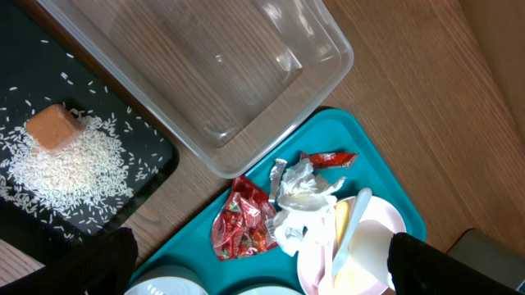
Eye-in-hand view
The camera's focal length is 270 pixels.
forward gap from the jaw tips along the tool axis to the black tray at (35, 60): 0.219 metres.
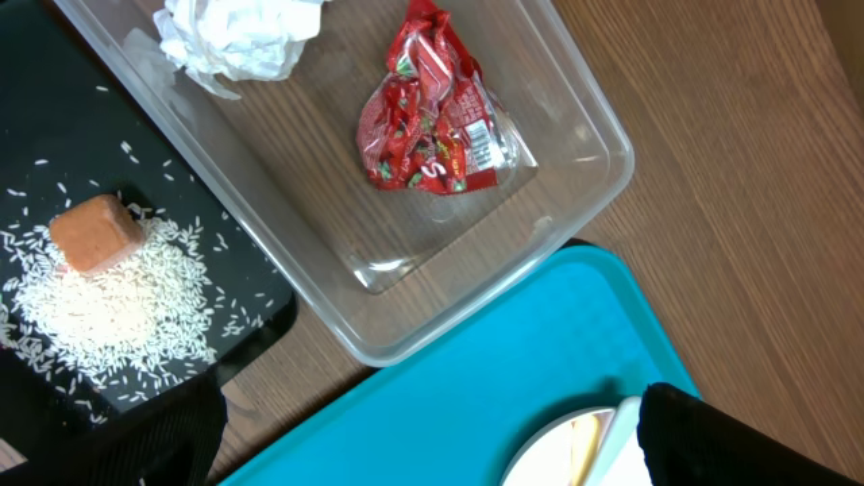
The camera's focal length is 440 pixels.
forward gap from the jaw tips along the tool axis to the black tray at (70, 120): 0.207 metres.
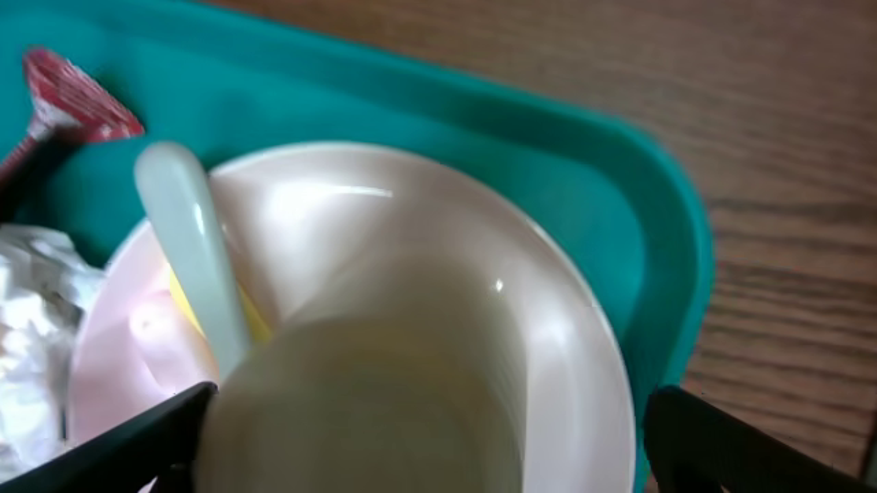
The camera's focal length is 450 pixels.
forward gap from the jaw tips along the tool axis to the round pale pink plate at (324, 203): 0.068 metres.
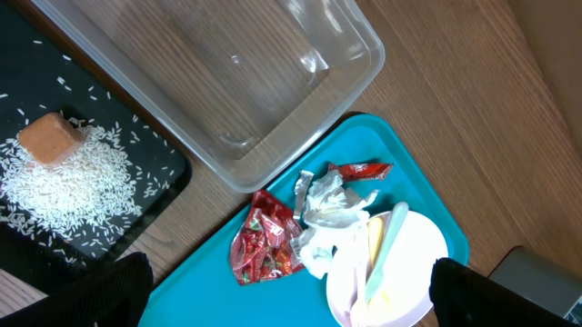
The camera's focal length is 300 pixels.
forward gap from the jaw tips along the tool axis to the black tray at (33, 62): 0.218 metres.
